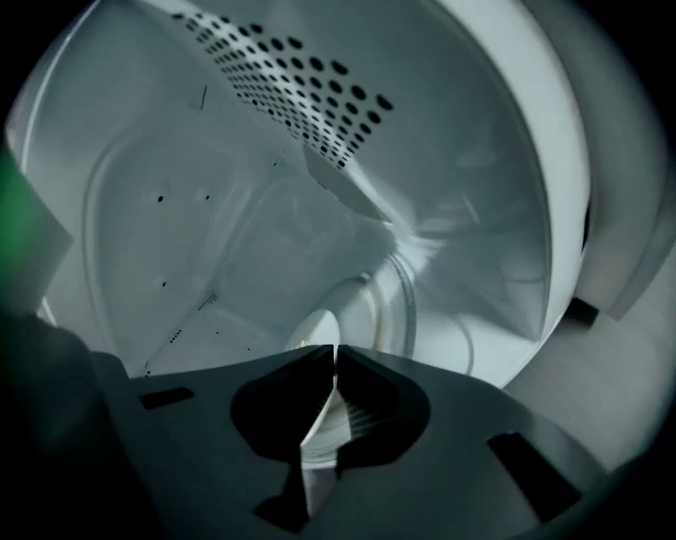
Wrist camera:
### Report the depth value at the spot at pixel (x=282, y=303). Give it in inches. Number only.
11.5

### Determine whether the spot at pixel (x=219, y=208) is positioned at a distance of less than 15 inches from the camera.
yes

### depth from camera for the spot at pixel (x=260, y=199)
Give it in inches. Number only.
8.3

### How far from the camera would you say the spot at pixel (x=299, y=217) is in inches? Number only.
9.3

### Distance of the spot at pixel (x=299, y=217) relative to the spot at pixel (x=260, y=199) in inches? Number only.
2.5

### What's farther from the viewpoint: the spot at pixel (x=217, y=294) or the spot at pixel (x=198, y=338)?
spot at pixel (x=217, y=294)

